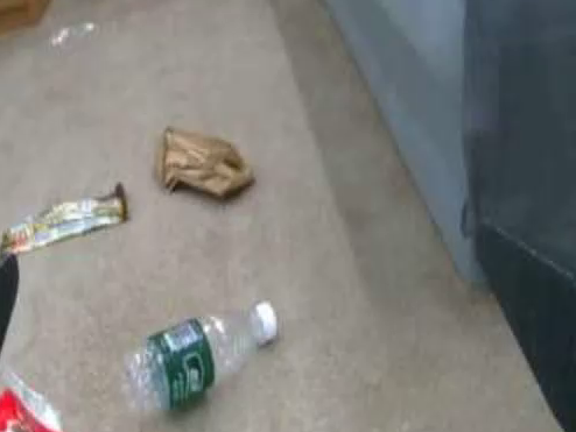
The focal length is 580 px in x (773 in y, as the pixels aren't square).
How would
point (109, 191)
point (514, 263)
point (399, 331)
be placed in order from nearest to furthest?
point (514, 263)
point (399, 331)
point (109, 191)

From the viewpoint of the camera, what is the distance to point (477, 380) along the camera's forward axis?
61.7cm

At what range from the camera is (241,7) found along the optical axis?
146.5cm

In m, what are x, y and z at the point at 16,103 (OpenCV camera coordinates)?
(-0.616, -0.193, 1.233)

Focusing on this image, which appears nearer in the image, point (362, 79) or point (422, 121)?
point (422, 121)

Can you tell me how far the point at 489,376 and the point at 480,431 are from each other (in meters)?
0.056

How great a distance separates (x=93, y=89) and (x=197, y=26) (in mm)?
311

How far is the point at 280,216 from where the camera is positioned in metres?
0.838

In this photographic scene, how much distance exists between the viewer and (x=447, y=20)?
1.901 feet

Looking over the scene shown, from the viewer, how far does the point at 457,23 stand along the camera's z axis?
556mm

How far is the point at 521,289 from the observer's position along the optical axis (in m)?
0.117

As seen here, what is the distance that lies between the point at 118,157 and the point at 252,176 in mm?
273

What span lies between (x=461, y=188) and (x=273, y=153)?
0.404 meters

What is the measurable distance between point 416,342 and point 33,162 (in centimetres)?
73.9

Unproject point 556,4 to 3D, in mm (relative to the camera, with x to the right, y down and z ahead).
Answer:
(220, -133, 507)

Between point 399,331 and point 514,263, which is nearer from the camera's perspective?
point 514,263

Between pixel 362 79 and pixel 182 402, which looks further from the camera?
pixel 362 79

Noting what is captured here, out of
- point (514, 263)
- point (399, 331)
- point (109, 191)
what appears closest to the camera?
point (514, 263)

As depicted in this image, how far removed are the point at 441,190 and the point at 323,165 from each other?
0.870ft

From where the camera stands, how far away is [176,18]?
1474 mm

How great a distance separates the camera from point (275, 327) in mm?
663

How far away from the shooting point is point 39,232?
0.865 metres

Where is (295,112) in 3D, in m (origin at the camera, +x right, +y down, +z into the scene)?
(0.011, -0.141, 1.049)
